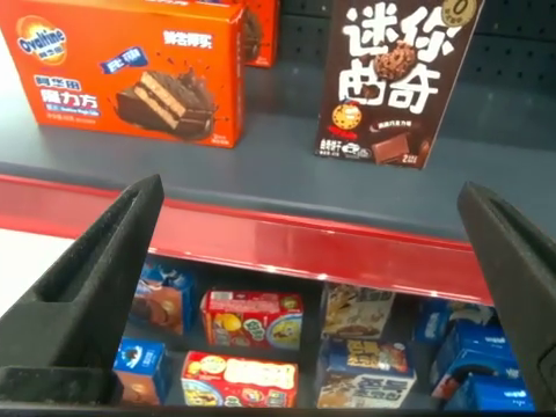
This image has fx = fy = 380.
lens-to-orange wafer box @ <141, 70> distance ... 10.9 inches
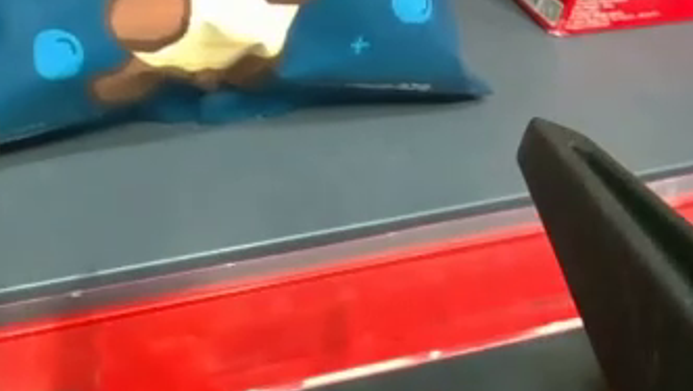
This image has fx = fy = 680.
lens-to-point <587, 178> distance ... 4.5 inches
